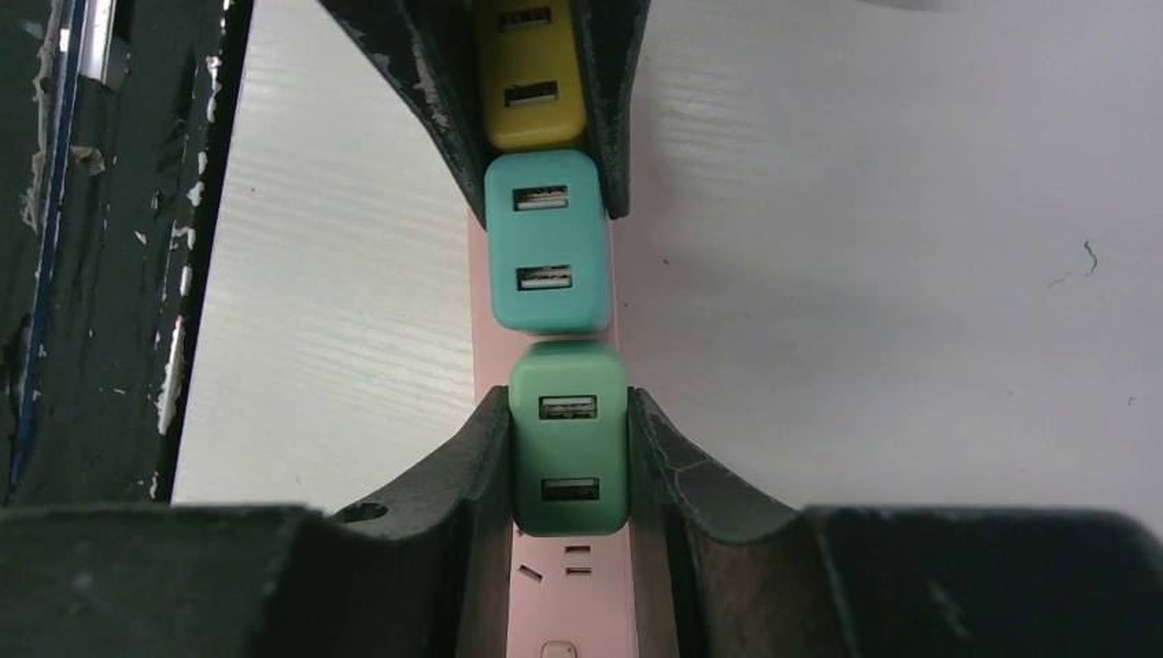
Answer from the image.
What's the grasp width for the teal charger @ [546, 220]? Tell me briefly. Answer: Probably around 27 mm.
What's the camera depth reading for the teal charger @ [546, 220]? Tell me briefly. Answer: It's roughly 132 mm from the lens.
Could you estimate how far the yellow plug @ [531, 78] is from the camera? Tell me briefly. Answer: That's 133 mm.
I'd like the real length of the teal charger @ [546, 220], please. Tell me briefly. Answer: 40 mm or so.
